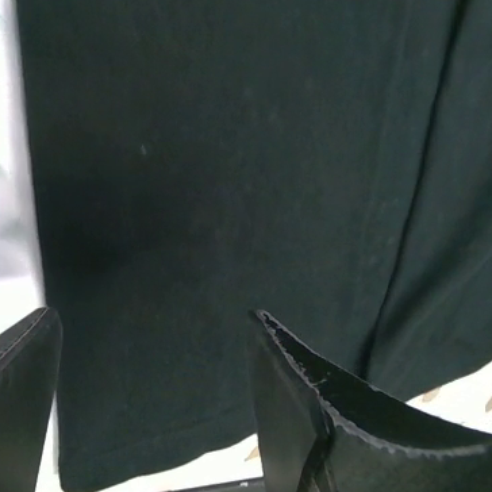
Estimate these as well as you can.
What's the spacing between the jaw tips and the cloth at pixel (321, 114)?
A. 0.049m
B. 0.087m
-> B
